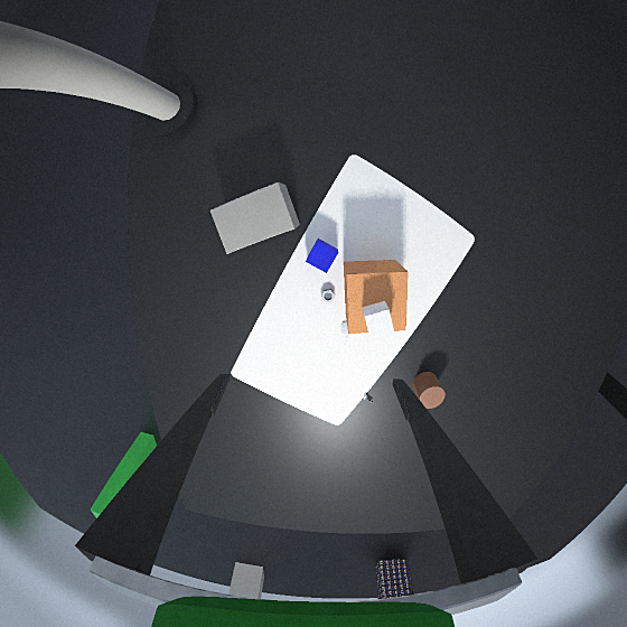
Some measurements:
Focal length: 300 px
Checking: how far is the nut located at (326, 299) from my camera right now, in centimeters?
~47 cm

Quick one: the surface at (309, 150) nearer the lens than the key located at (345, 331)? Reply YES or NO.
YES

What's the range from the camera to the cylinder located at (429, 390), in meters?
~0.47 m

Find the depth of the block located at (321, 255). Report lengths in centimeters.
~41 cm

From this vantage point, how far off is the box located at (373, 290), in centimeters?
~38 cm

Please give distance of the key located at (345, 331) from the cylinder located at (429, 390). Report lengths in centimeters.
~18 cm

